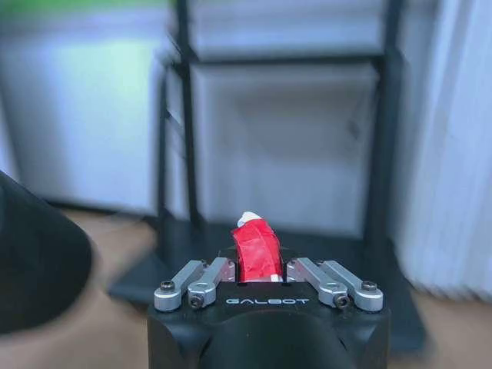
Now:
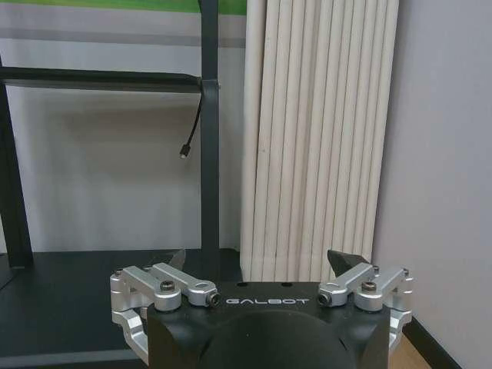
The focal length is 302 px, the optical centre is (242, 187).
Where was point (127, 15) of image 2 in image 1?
out of view
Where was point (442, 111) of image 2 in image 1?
out of view
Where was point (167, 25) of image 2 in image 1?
out of view
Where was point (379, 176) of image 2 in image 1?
out of view
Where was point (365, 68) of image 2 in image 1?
out of view
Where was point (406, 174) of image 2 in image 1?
out of view
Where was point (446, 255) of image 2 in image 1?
out of view
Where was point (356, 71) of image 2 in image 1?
out of view
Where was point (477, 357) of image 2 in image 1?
out of view
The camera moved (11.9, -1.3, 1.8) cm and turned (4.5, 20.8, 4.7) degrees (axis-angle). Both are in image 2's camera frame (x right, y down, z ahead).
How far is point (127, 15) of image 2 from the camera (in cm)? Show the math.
Same point in image 1: out of view, so can't triangulate
Depth ≈ 79.7 cm
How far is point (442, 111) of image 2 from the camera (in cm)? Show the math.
Same point in image 1: out of view, so can't triangulate
Depth ≈ 62.5 cm
